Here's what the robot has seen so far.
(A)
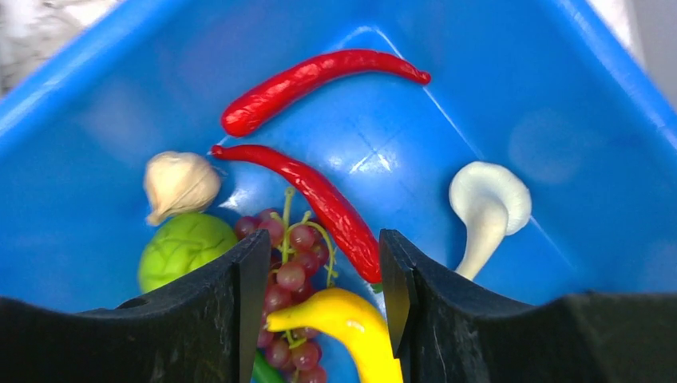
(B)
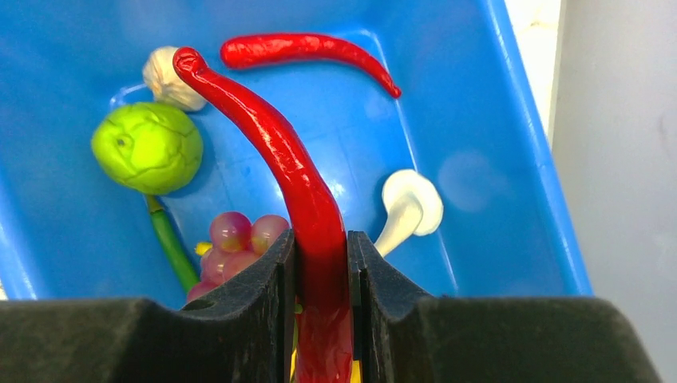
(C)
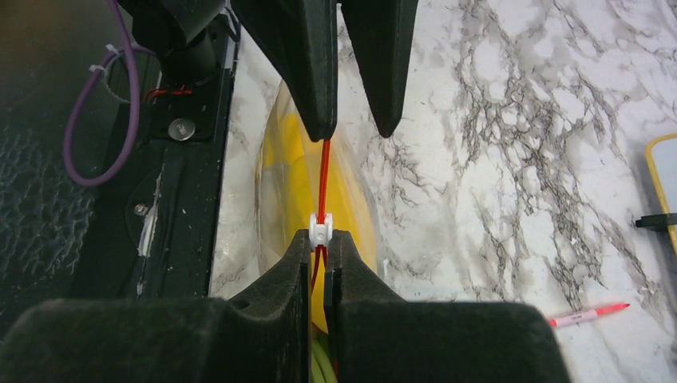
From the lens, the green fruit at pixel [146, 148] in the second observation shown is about 22.2 cm away.
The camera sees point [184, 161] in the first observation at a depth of 23.1 cm.
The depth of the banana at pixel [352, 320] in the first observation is 22.9 cm.
